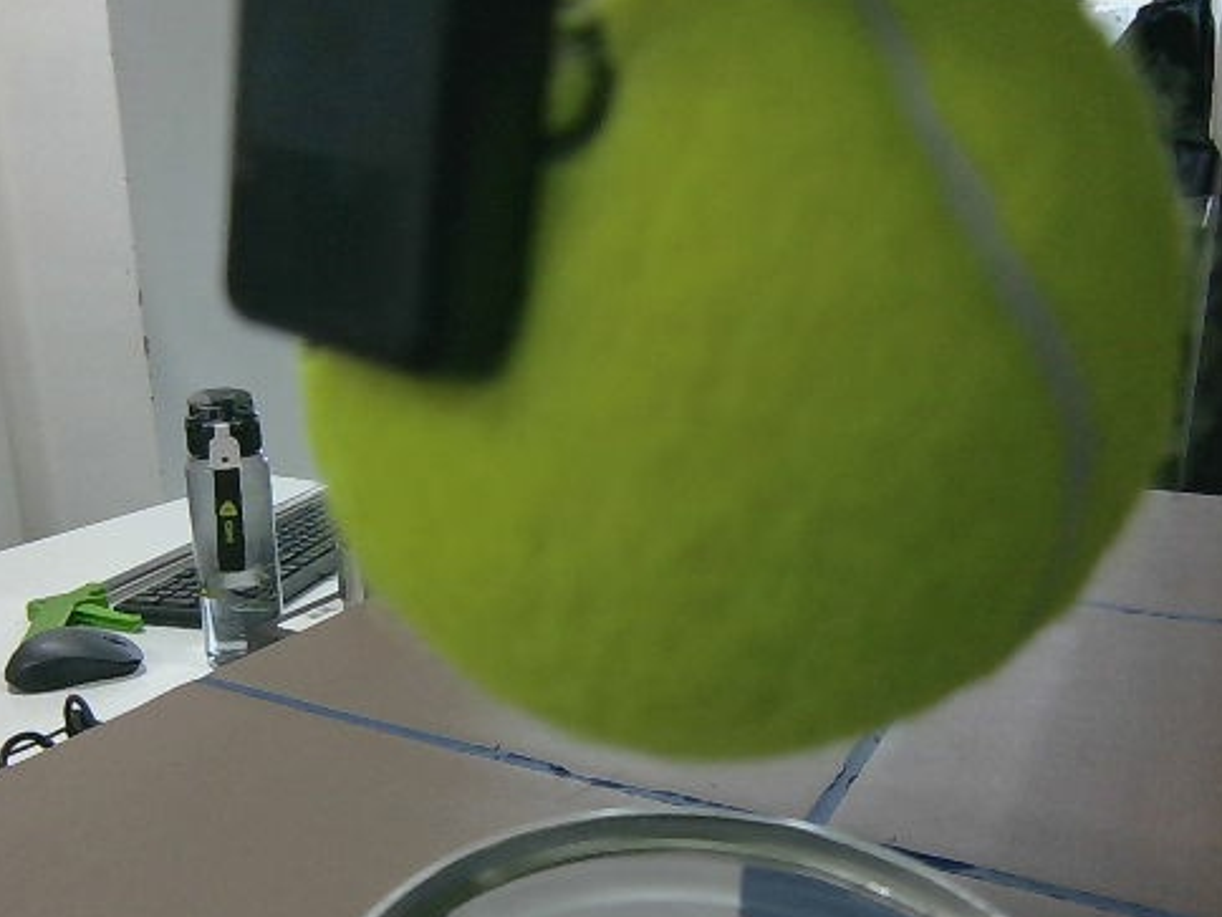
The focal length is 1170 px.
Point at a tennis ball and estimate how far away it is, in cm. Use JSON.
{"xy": [824, 420], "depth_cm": 9.4}
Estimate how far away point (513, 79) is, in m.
0.09
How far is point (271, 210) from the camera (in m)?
0.10
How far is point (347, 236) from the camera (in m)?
0.09
